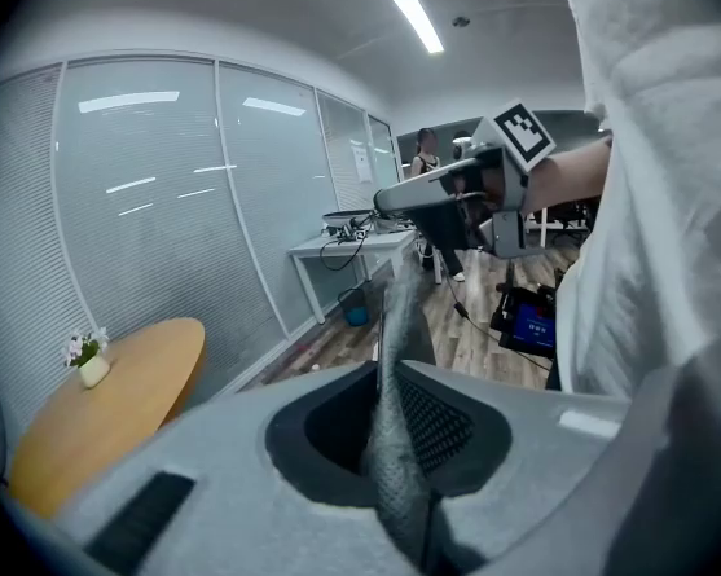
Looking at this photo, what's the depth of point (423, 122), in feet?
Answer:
9.3
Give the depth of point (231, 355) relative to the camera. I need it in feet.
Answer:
4.2
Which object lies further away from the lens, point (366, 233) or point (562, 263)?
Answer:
point (562, 263)
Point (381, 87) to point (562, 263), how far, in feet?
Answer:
14.0
